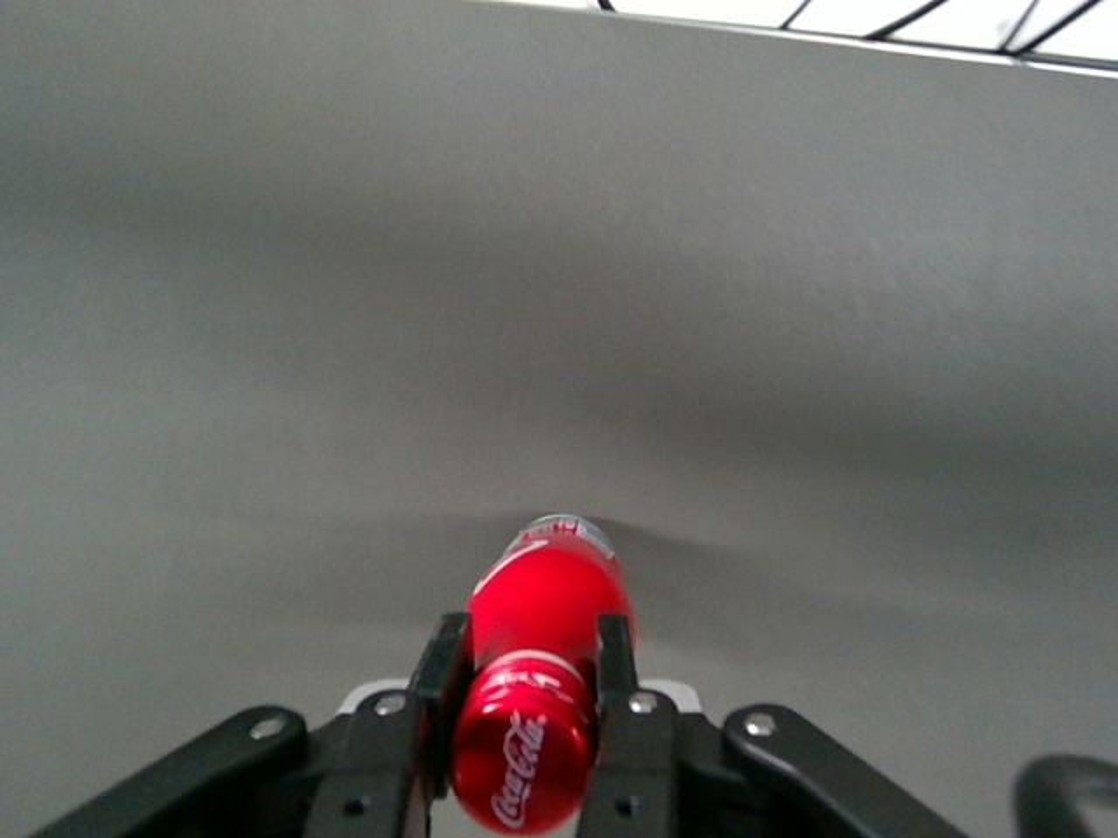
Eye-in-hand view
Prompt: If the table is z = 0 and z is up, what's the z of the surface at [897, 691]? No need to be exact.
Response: About 0 cm

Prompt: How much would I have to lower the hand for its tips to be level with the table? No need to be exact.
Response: About 17 cm

